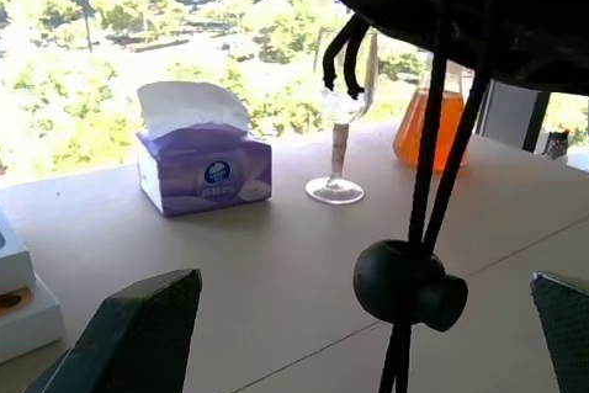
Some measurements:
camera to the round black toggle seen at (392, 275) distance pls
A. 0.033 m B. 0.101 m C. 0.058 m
B
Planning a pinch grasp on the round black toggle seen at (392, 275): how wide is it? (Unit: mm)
16 mm
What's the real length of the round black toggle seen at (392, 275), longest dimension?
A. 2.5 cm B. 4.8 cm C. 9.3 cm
A
